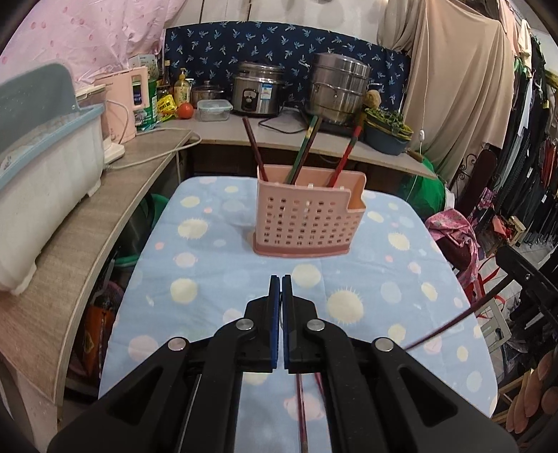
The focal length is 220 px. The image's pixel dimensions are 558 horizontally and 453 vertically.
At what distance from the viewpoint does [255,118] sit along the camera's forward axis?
908 mm

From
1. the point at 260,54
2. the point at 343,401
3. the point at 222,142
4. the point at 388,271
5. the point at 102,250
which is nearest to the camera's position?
the point at 343,401

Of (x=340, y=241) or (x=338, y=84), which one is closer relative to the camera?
(x=340, y=241)

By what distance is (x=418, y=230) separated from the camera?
0.51 metres

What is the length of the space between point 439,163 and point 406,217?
1.09 metres

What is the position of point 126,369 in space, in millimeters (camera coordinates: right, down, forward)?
(-205, 193, 193)

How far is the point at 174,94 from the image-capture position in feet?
2.82

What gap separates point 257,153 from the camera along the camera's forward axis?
12.53 inches

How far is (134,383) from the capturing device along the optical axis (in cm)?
4.2

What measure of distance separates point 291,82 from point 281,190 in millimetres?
1075

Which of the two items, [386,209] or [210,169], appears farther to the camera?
[210,169]

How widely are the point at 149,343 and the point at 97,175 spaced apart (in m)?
0.35

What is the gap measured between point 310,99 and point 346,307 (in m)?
0.88

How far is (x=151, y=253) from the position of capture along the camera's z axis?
349 mm

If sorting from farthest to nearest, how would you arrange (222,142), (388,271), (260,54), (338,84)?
1. (260,54)
2. (338,84)
3. (222,142)
4. (388,271)

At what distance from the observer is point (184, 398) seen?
49 mm

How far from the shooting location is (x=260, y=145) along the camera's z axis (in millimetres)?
704

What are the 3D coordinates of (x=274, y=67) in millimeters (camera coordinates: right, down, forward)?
(-22, -709, 793)

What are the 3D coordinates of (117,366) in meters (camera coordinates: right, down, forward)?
(-0.221, 0.192, 0.192)

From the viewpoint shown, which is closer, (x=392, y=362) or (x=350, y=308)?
(x=392, y=362)

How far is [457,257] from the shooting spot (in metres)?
0.90

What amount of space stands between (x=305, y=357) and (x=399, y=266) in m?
0.41

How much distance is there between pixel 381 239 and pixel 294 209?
0.815 ft
